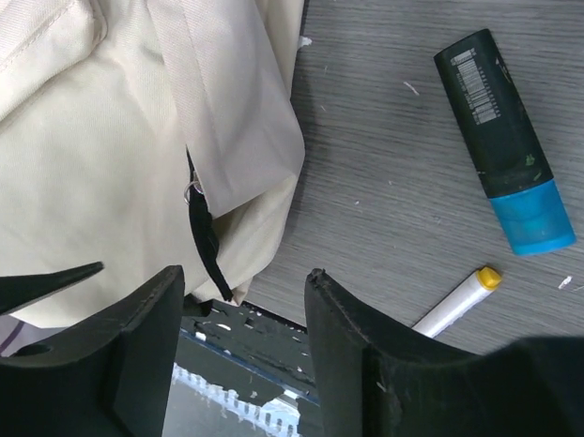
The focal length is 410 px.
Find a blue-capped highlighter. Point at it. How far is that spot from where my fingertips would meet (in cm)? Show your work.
Where the fingertips would meet: pixel (241, 276), depth ≈ 14.9 cm
Blue-capped highlighter: pixel (499, 138), depth ≈ 18.0 cm
Forward = object depth - fingertip depth = 18.0 - 14.9 = 3.1 cm
Right of the fingertips ≈ 11.5 cm
Down from the fingertips ≈ -5.8 cm
Straight-line distance = √(forward² + right² + down²) = √(3.1² + 11.5² + (-5.8)²) = 13.2 cm
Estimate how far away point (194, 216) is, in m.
0.19
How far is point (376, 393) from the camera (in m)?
0.06
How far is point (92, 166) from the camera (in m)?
0.25
